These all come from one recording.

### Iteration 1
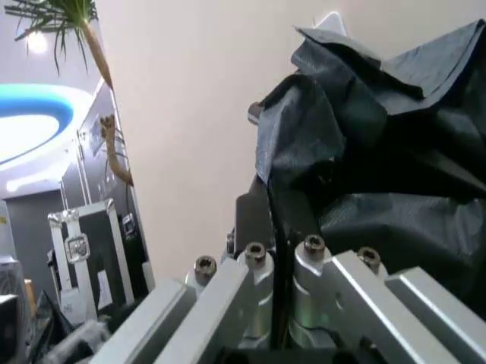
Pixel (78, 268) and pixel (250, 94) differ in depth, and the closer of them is pixel (250, 94).

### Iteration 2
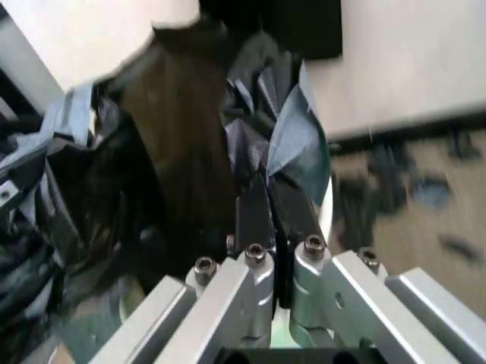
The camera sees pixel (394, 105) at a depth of 0.485m.

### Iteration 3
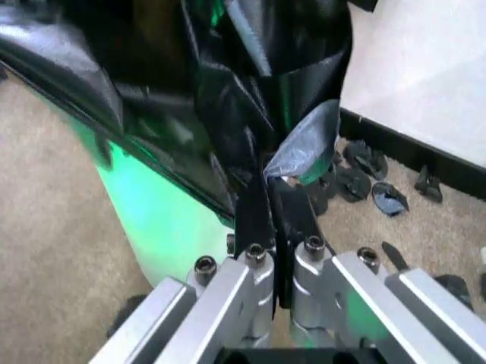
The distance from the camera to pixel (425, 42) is 0.423m.

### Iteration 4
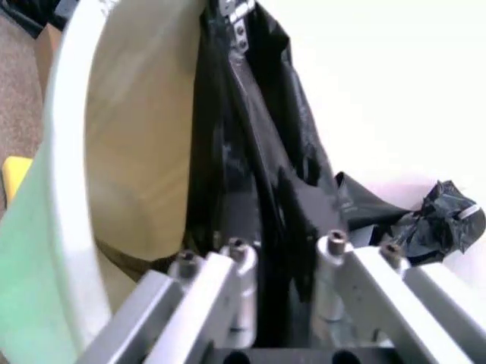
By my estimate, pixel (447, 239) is 0.340m from the camera.
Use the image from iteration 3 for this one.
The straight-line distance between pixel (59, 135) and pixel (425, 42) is 0.695m.
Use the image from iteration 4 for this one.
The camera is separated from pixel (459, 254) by 0.360m.
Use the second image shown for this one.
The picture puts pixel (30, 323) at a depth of 0.637m.
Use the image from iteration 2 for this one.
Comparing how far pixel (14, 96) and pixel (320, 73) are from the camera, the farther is pixel (14, 96).
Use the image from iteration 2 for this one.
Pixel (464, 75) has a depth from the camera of 0.428m.
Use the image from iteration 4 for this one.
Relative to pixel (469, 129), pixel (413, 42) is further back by 0.067m.
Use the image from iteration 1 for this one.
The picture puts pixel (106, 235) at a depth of 1.021m.
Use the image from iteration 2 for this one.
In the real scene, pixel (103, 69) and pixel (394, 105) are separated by 0.675m, point to point.
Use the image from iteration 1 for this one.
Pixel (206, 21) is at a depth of 0.454m.
